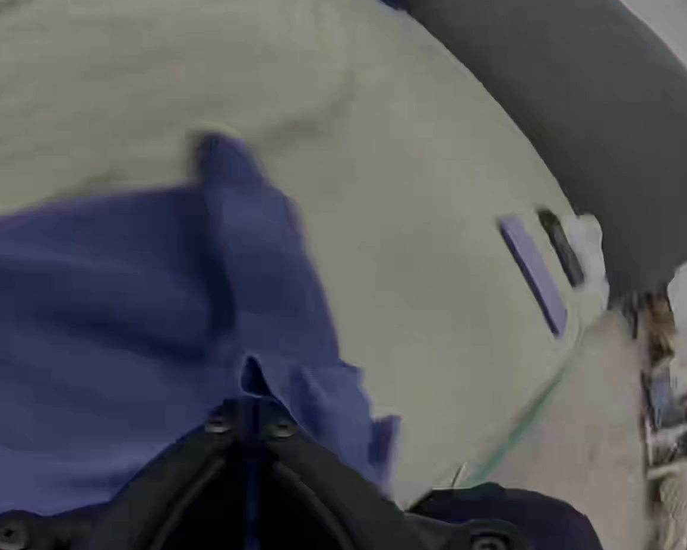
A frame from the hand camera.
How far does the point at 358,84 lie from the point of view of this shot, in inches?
14.8 in
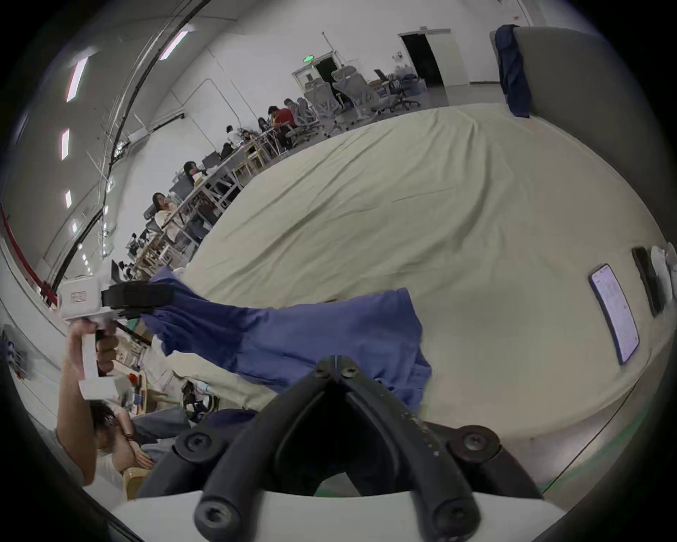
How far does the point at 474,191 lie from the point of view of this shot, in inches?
13.8 in
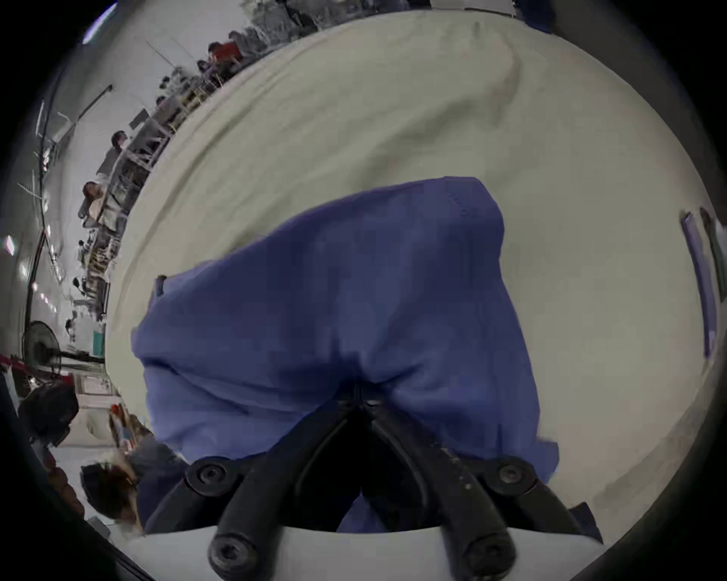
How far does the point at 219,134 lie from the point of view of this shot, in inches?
9.8 in
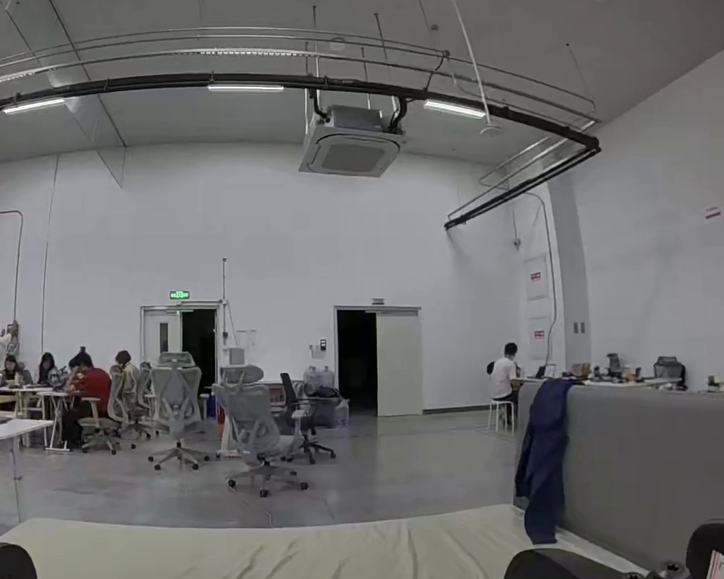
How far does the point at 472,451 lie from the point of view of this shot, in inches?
182.8 in
